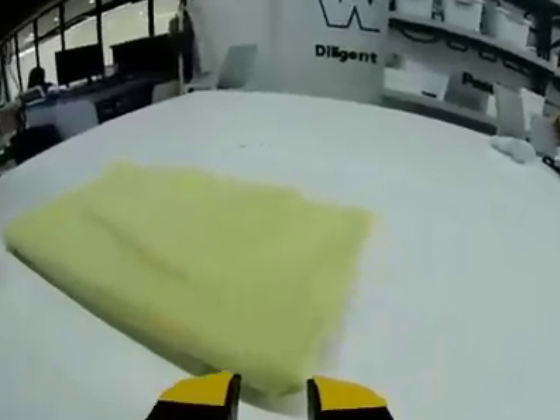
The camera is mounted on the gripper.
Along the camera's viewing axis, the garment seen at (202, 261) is 22.0 centimeters out.
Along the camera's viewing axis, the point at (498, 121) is 111.6 centimeters out.
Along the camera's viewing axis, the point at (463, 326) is 18.1 centimeters out.
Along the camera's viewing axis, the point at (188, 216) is 28.1 centimeters out.
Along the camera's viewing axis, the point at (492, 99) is 159.9 centimeters out.
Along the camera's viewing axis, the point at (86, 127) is 181.8 centimeters out.
